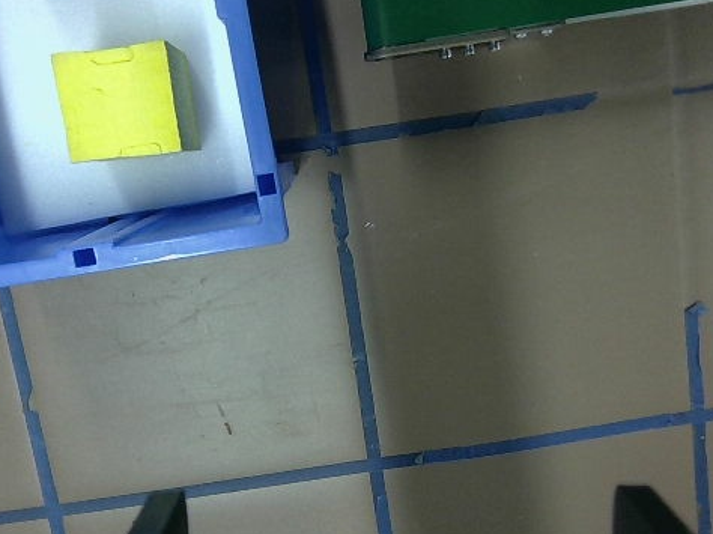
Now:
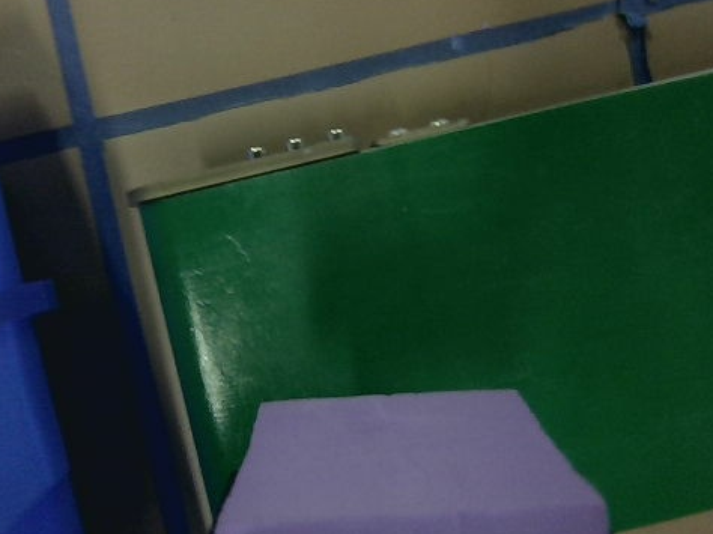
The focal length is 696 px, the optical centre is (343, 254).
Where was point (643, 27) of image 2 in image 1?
out of view
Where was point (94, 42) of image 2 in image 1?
out of view
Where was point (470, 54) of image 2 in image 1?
out of view
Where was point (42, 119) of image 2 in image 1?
out of view
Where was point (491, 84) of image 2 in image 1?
out of view
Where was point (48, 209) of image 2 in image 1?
out of view
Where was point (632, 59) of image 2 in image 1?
out of view
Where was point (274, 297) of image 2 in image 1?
out of view
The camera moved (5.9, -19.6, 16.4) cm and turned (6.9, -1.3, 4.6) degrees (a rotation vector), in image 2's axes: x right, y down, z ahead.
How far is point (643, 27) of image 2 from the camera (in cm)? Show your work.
Match in image 1: out of view, so can't triangulate
Depth by eye ≈ 29.9 cm
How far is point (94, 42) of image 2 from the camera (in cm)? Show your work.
Match in image 1: out of view, so can't triangulate
Depth by eye ≈ 30.0 cm
